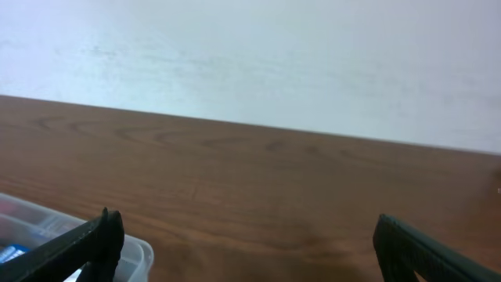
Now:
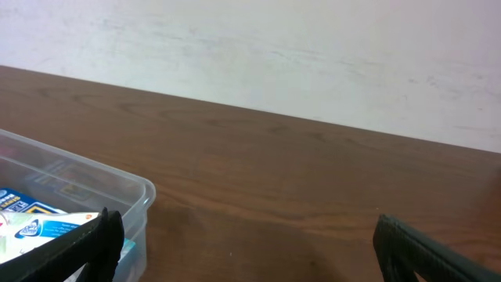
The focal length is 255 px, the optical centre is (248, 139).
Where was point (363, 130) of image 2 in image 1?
[359, 139]
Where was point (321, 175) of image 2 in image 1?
[317, 195]
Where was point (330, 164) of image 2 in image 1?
[326, 182]
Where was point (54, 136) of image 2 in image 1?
[54, 173]
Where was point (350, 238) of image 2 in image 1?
[345, 265]
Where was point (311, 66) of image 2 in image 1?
[304, 81]
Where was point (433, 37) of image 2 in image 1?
[424, 46]
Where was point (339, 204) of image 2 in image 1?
[335, 227]
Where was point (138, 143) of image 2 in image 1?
[137, 174]
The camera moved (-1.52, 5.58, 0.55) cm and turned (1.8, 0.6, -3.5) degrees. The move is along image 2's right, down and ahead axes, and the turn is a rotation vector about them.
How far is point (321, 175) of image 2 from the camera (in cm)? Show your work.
Same point in image 1: (317, 195)
Lens distortion: small
Corrected for the turn = (317, 195) rotated by (-1.8, -0.6, 3.5) degrees = (311, 207)
Parallax in y = 207 - 175 = 32 px
Pixels from centre = 207 - 139 = 68 px
Depth = (focal length × move down - pixels from centre × move ahead) / parallax = (255 × 5.58 - 68 × 0.55) / 32 = (1422.9 - 37.4) / 32 = 1385.5 / 32 = 43.3 cm
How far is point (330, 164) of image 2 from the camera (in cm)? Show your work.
Same point in image 1: (326, 182)
Lens distortion: small
Corrected for the turn = (326, 182) rotated by (-1.8, -0.6, 3.5) degrees = (321, 195)
Parallax in y = 195 - 164 = 31 px
Pixels from centre = 195 - 139 = 56 px
Depth = (focal length × move down - pixels from centre × move ahead) / parallax = (255 × 5.58 - 56 × 0.55) / 31 = (1422.9 - 30.8) / 31 = 1392.1 / 31 = 44.9 cm
